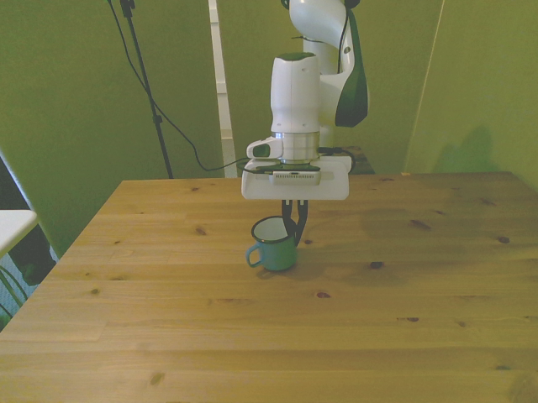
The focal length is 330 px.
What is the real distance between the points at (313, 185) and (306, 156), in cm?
6.1
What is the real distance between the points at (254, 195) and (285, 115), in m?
0.16
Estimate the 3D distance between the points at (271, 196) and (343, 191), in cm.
13.3
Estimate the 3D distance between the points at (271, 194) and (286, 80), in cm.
20.1
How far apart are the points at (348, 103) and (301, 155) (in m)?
0.13
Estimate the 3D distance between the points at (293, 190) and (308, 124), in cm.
12.2
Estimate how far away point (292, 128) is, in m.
0.55
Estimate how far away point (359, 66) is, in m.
0.61
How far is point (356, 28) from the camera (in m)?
0.64
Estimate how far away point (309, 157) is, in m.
0.57
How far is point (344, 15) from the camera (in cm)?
65.1
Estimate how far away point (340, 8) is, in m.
0.65
